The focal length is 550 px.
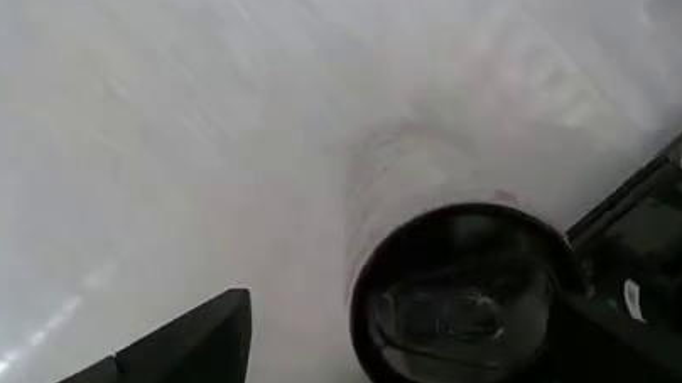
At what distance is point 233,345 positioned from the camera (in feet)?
0.304

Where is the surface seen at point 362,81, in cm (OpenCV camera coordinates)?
(0.9, -4.6, 23.6)

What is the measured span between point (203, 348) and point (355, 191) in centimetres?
16.9

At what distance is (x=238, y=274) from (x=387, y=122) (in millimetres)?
99

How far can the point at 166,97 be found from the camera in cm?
24.0

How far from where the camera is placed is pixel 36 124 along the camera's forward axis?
244 mm

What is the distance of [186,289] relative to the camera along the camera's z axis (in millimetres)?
262

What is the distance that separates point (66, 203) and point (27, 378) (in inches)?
3.93

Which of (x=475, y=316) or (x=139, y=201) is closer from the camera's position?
(x=475, y=316)

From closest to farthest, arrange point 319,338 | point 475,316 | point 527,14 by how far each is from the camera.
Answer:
point 475,316 < point 527,14 < point 319,338

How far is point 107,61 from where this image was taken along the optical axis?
23.7cm

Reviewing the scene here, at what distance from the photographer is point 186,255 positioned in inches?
10.15

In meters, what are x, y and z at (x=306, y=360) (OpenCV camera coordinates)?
(-0.017, 0.084, 0.269)

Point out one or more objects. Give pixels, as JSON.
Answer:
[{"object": "can", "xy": [456, 311]}]

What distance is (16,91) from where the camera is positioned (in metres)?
0.241

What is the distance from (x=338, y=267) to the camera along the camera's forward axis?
257 mm

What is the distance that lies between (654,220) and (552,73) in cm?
7.6

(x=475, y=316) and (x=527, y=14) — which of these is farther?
(x=527, y=14)
